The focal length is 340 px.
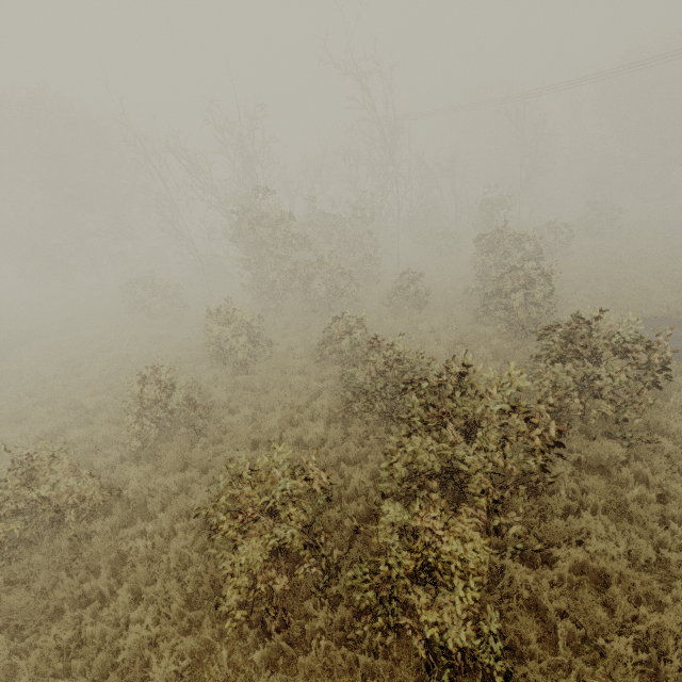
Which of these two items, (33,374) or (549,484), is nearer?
(549,484)

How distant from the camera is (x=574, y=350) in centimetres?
725

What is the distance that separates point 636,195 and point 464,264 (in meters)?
29.5

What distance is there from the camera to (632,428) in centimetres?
755

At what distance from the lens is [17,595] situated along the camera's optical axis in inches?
220

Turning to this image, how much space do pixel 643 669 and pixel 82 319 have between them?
90.0 ft

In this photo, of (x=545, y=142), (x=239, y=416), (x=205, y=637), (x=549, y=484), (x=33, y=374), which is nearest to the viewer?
(x=205, y=637)

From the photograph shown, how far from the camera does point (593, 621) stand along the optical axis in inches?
179

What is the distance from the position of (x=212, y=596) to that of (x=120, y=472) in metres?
4.35

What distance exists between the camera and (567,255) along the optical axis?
2306 cm

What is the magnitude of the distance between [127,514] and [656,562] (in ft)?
31.6

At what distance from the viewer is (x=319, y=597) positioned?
5.30 meters

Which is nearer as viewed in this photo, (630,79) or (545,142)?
(630,79)

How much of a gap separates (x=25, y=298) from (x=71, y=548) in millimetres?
31855

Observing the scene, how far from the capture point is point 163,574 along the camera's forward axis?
5.79 metres

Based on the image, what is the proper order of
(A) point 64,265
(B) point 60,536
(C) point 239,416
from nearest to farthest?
(B) point 60,536, (C) point 239,416, (A) point 64,265

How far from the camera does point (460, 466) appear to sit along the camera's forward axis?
5.09 meters

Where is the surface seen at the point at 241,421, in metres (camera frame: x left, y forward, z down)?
(2.69, 9.20, 2.17)

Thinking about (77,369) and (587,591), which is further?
(77,369)

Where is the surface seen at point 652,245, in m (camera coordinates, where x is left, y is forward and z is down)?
(-20.77, 22.72, -6.35)

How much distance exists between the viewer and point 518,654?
4551mm
